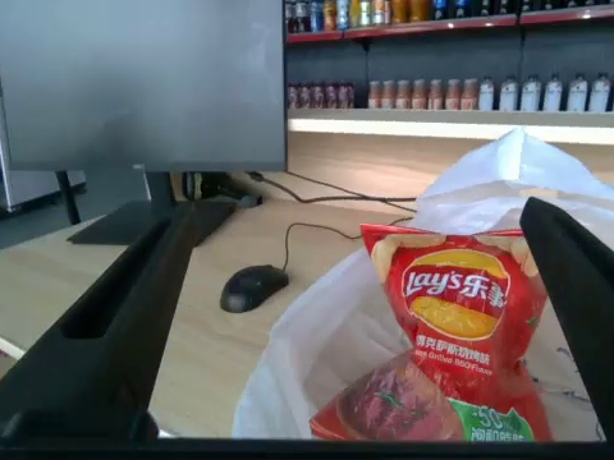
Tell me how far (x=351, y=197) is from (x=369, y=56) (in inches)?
65.30

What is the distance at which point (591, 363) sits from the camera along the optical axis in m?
0.085

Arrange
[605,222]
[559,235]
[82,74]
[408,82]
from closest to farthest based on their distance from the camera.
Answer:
1. [559,235]
2. [605,222]
3. [82,74]
4. [408,82]

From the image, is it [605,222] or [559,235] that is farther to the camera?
[605,222]

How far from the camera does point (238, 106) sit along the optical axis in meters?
0.586

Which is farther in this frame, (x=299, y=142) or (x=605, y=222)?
(x=299, y=142)

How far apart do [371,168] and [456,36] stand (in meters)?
1.606

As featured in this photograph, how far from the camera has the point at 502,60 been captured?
1.870m

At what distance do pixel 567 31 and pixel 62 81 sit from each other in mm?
1934

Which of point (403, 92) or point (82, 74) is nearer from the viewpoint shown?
point (82, 74)

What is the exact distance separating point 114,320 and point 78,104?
0.694 metres

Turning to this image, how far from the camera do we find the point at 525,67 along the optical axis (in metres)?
1.841

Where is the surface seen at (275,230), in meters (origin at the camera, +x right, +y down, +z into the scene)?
(-0.047, 0.001, 0.663)

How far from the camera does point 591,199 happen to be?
29.2 cm

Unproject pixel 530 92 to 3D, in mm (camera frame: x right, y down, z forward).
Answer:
(959, -591, 1728)

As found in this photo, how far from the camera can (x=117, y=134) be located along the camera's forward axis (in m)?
0.652

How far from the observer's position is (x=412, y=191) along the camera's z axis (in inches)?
25.44

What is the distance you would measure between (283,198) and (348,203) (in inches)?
5.23

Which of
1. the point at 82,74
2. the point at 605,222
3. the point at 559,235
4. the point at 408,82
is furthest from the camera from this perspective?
the point at 408,82

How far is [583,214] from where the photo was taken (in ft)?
0.985

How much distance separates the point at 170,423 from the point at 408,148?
1.543 feet

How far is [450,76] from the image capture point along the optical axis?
6.528 ft

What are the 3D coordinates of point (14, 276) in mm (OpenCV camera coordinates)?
(-390, 63, 582)
